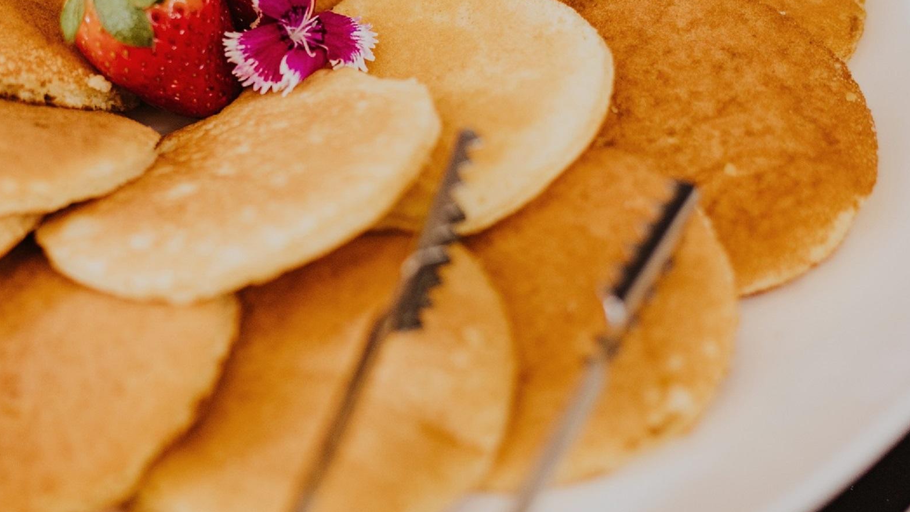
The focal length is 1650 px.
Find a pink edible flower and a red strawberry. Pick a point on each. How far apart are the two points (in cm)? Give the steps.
Pink edible flower: at (294, 35), depth ≈ 36.5 cm
Red strawberry: at (153, 14), depth ≈ 35.6 cm
Gap in the image plane ≈ 3.1 cm
Depth gap = 36.5 − 35.6 = 0.9 cm
Total distance = √(gap in the image plane² + depth gap²) = √(3.1² + 0.9²) = 3.2 cm
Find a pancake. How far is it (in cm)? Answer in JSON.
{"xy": [26, 397], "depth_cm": 31.6}
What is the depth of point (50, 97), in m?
0.37
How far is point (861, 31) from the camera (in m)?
0.40
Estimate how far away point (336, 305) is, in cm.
32.5
